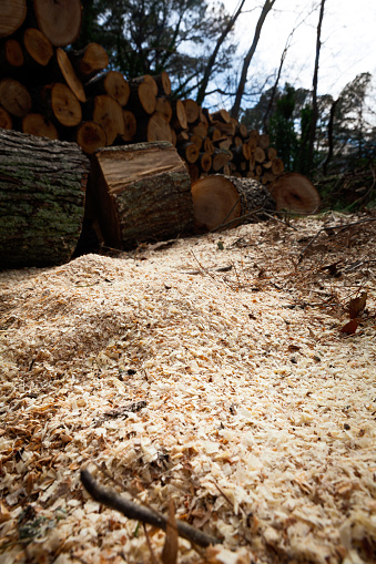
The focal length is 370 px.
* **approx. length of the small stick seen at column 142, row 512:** 14.9 centimeters
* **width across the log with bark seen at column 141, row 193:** 37.5 centimeters
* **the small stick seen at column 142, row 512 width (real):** 1.4 centimeters
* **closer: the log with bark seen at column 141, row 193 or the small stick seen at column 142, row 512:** The small stick
